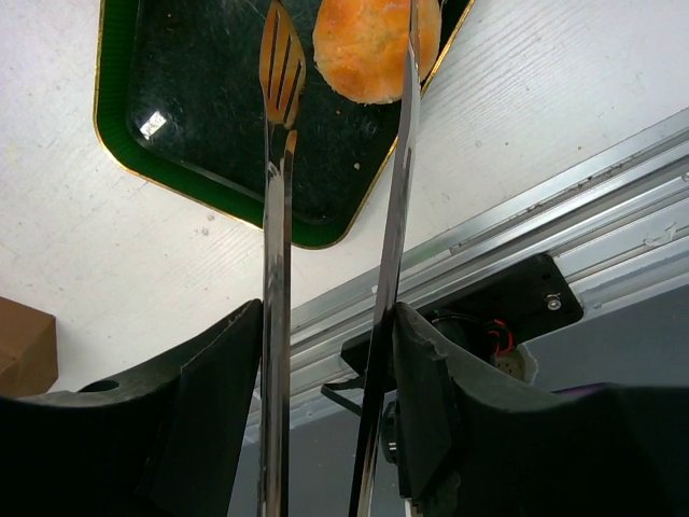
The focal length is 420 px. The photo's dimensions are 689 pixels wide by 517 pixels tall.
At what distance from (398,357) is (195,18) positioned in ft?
0.766

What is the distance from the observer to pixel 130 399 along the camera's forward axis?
2.56 inches

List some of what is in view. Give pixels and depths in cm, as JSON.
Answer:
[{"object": "bun", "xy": [371, 42], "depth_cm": 20.7}, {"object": "metal rail", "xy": [560, 204], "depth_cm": 29.3}, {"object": "tray", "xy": [194, 109], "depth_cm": 27.8}]

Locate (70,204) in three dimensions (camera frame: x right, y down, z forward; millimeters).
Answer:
(-224, -50, 341)

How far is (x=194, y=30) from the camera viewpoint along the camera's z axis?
0.250 meters

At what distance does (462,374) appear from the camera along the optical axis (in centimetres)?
8.5

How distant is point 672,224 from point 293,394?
364 millimetres

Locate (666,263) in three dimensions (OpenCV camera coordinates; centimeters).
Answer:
(23.2, -0.1, 30.0)

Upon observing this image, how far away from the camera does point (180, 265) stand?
0.364 m

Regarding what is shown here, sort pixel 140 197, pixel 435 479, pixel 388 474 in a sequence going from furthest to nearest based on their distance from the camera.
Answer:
pixel 388 474 > pixel 140 197 > pixel 435 479

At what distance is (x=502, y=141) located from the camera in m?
0.267

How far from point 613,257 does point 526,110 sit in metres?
0.133

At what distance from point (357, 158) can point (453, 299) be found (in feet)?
0.458

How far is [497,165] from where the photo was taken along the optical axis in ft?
0.905

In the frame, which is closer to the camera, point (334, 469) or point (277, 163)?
point (277, 163)

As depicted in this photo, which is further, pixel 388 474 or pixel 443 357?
pixel 388 474

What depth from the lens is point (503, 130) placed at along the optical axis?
26.2cm

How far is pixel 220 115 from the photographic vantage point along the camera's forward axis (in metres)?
0.278
